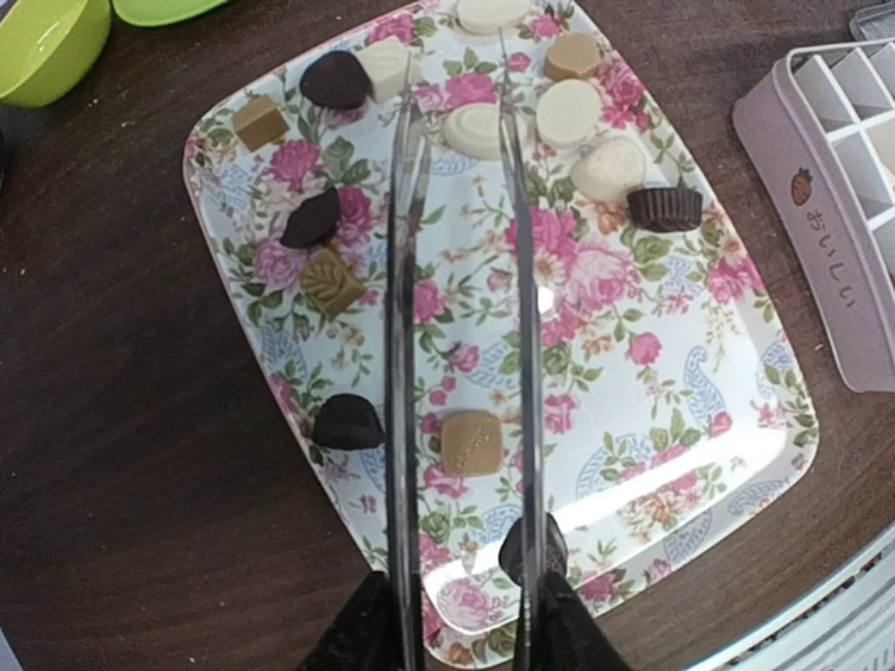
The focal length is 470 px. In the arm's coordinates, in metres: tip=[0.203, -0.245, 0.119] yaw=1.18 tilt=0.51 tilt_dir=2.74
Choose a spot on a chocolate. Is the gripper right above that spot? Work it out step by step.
Chocolate: pixel (333, 83)
Going straight down, the gripper lands at: (462, 493)
Offset right in the picture ≈ -0.061 m
Offset up in the picture ≈ 0.183 m
Picture right, in the arm's axes = (cos(yaw), sin(yaw)) = (cos(1.18), sin(1.18)) = (0.381, 0.925)
Picture up, in the arm's axes = (-sin(yaw), cos(yaw)) = (-0.925, 0.381)
Move = offset right × picture right + offset up × picture up = -0.061 × (0.381, 0.925) + 0.183 × (-0.925, 0.381) = (-0.193, 0.013) m
Target = tip + move = (0.203, -0.245) + (-0.193, 0.013) = (0.010, -0.232) m
Distance to move = √((-0.193)² + 0.013²) = 0.193 m
Lined up (within 0.02 m)? 0.193 ≥ 0.02, so no
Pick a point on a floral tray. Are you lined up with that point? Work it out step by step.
Floral tray: pixel (673, 369)
Going straight down, the gripper lands at: (462, 493)
Offset right in the picture ≈ 0.094 m
Offset up in the picture ≈ 0.053 m
Picture right, in the arm's axes = (cos(yaw), sin(yaw)) = (cos(1.18), sin(1.18)) = (0.381, 0.925)
Picture up, in the arm's axes = (-sin(yaw), cos(yaw)) = (-0.925, 0.381)
Move = offset right × picture right + offset up × picture up = 0.094 × (0.381, 0.925) + 0.053 × (-0.925, 0.381) = (-0.013, 0.107) m
Target = tip + move = (0.203, -0.245) + (-0.013, 0.107) = (0.190, -0.138) m
Distance to move = √((-0.013)² + 0.107²) = 0.108 m
Lined up (within 0.02 m)? 0.108 ≥ 0.02, so no
